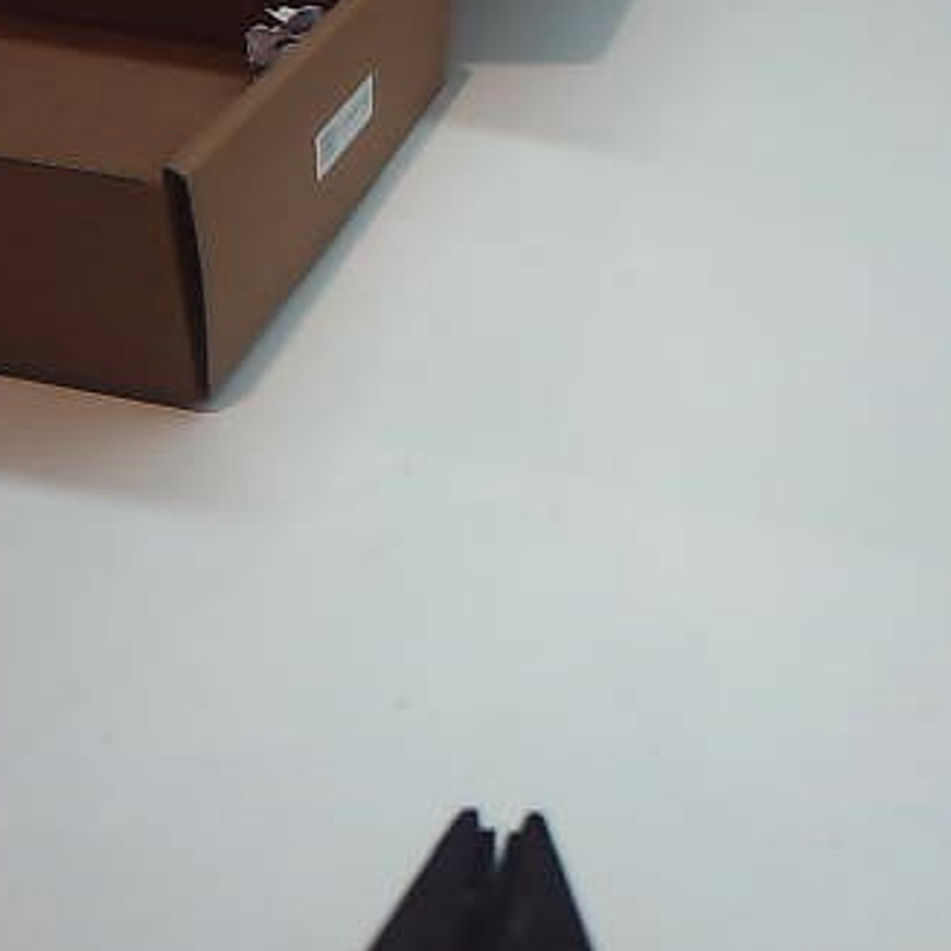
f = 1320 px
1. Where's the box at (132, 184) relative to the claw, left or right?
left
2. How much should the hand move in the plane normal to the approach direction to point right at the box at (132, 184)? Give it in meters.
0.098 to the left and 0.032 down
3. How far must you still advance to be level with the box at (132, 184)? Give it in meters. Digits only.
0.189
